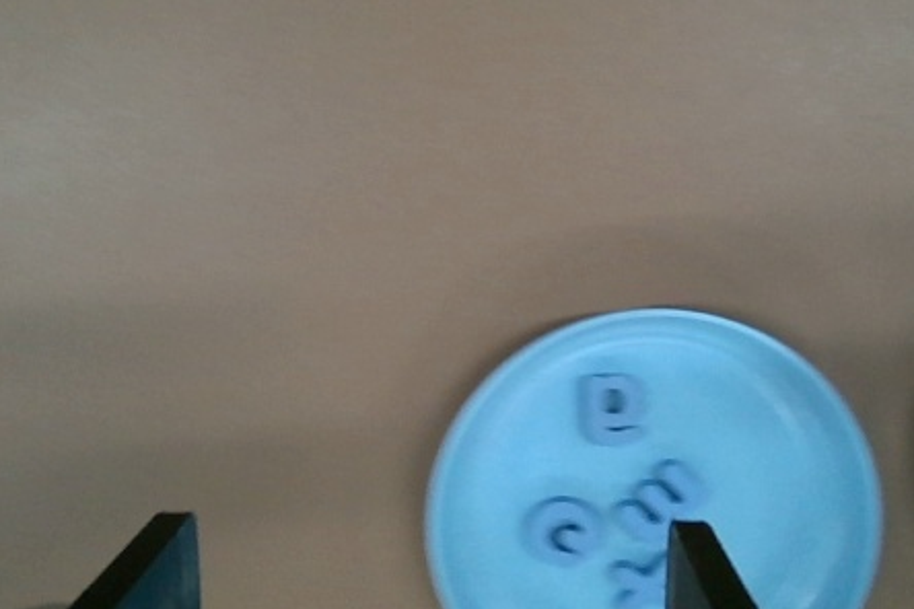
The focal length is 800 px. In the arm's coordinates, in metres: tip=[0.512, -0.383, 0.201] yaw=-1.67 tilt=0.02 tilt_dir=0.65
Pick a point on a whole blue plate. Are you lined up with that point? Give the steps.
Whole blue plate: pixel (807, 433)
Going straight down, the gripper lands at: (469, 358)
Gap right in the image ≈ 0.151 m
Gap up in the image ≈ -0.033 m
Image right, in the arm's axes = (cos(yaw), sin(yaw)) = (cos(-1.67), sin(-1.67)) = (-0.099, -0.995)
Image up, in the arm's axes = (-sin(yaw), cos(yaw)) = (0.995, -0.099)
Move = gap right * image right + gap up * image up = 0.151 * (-0.099, -0.995) + (-0.033) * (0.995, -0.099) = (-0.048, -0.147) m
Goal = tip + move = (0.512, -0.383) + (-0.048, -0.147) = (0.464, -0.530) m
Distance to move = sqrt((-0.048)^2 + (-0.147)^2) = 0.155 m
Lined up (within 0.02 m)? 0.155 >= 0.02, so no
